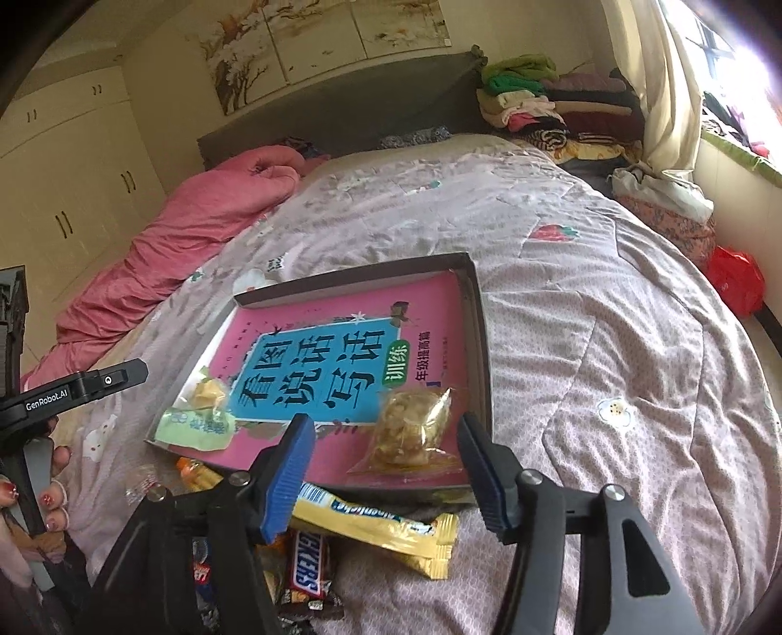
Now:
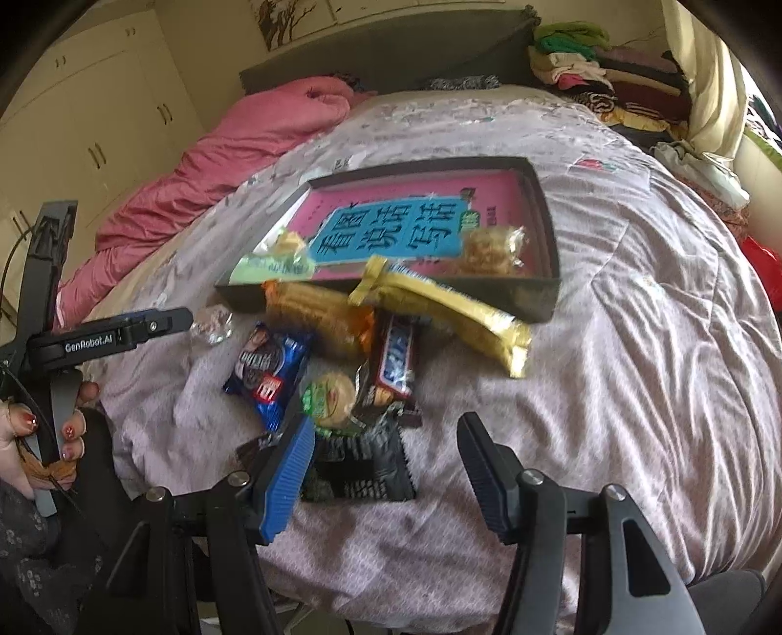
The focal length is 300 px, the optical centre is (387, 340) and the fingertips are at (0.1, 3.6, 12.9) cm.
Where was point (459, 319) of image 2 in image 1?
[362, 542]
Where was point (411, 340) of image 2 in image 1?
[323, 541]
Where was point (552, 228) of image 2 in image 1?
[490, 371]
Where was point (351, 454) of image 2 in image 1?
out of view
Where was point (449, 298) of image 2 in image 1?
[347, 525]
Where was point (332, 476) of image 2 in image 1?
out of view
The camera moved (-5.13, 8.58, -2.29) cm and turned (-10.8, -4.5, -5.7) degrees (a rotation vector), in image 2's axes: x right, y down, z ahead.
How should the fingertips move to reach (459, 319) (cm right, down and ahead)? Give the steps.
Match in image 1: (362, 542)
Lens distortion: too large to triangulate
Estimated depth: about 16.5 cm
Right of the camera = (x - centre x) * depth / focal length = (459 - 387) * 16.5 / 300 = 4.0 cm
Down from the camera = (y - centre y) * depth / focal length = (319 - 340) * 16.5 / 300 = -1.2 cm
Offset = (right, down, depth) - fingertips = (4.0, -1.2, 16.5) - (0.1, 3.6, 12.9) = (3.9, -4.8, 3.6) cm
Is that point where the fingertips would close? no
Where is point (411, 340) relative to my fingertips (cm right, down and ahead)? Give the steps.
Match in image 1: (323, 541)
Lens distortion: too large to triangulate
Estimated depth: about 19.2 cm
Right of the camera = (x - centre x) * depth / focal length = (411 - 387) * 19.2 / 300 = 1.5 cm
Down from the camera = (y - centre y) * depth / focal length = (340 - 340) * 19.2 / 300 = 0.0 cm
Offset = (right, down, depth) - fingertips = (1.5, 0.0, 19.2) - (0.1, 3.6, 12.9) = (1.4, -3.6, 6.3) cm
Is that point where the fingertips would close? no
